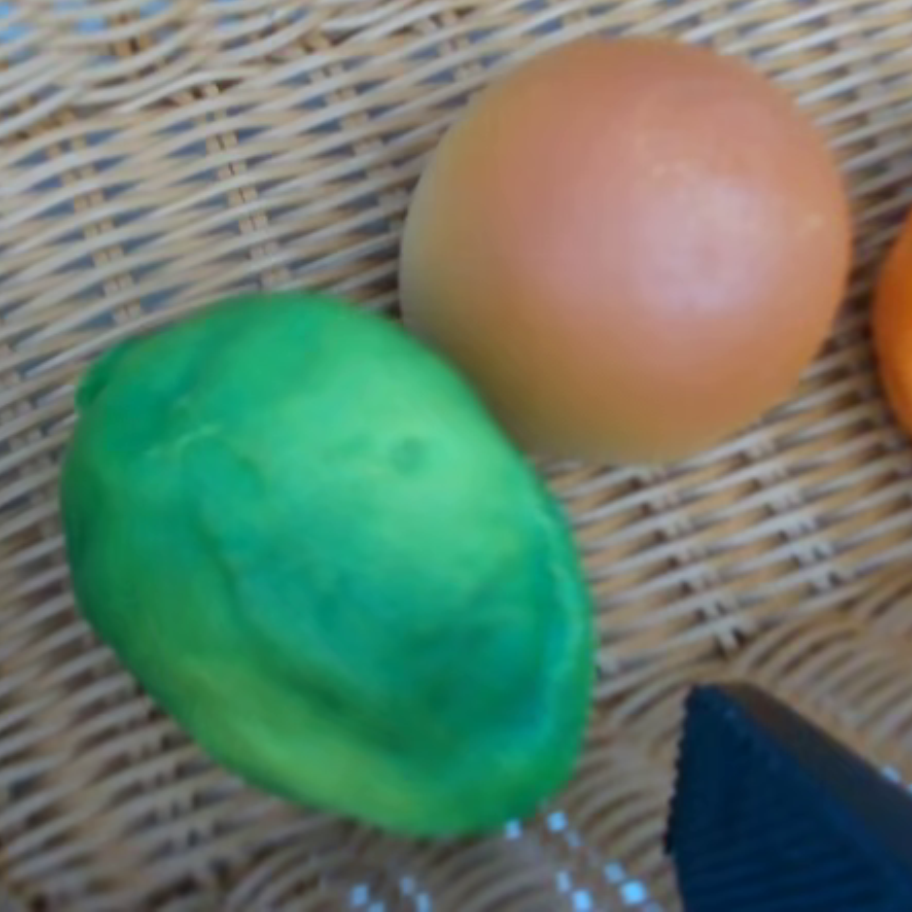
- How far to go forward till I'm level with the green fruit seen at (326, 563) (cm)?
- About 2.4 cm along the axis.
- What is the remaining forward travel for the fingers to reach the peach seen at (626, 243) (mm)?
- 66 mm along the approach axis.
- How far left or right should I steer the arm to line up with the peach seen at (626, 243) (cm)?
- I'd say 4.4 cm right.
